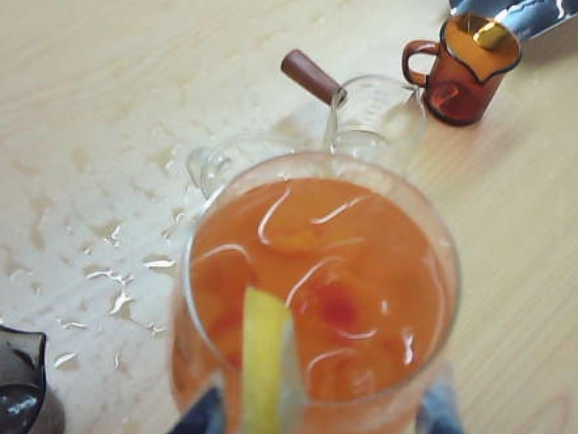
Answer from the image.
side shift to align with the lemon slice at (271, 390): 0.9cm to the left
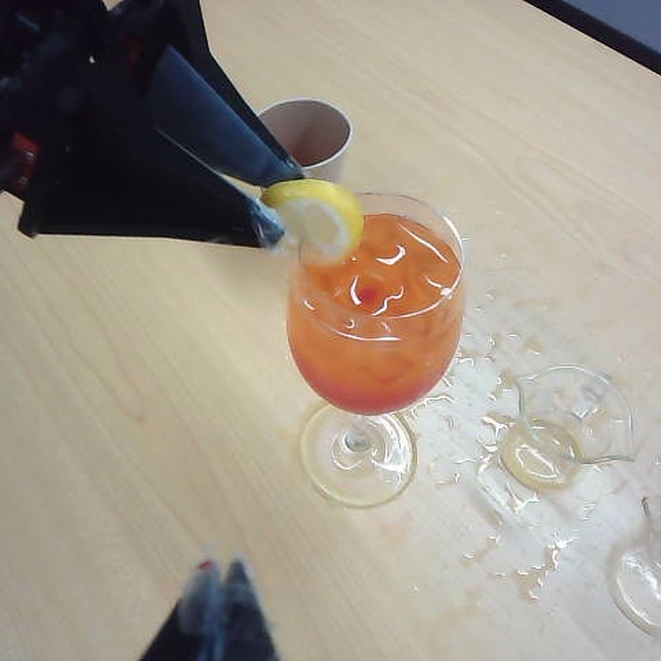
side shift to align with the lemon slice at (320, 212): 2.0cm to the right
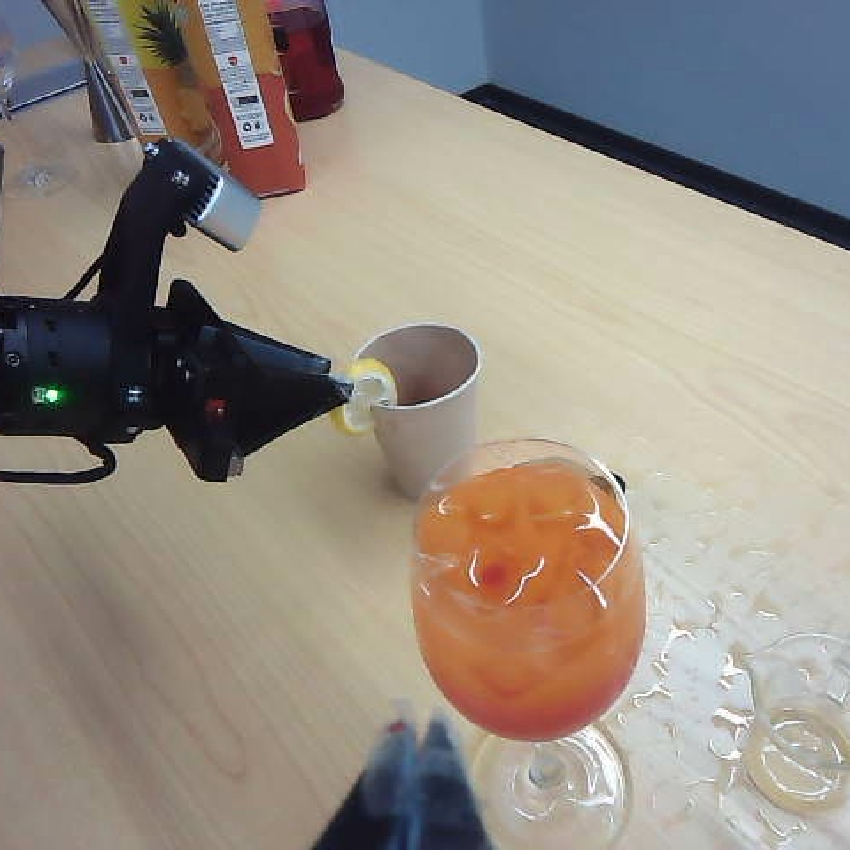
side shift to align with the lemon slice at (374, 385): 6.4cm to the left
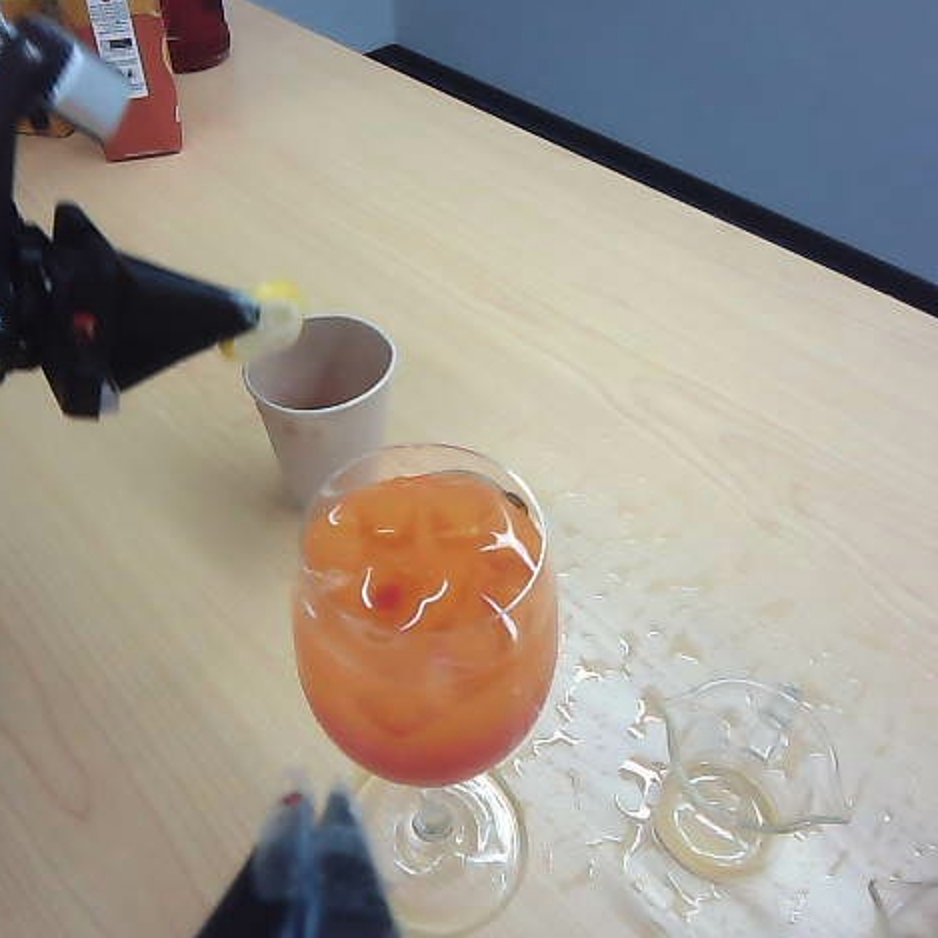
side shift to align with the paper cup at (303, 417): 4.6cm to the left
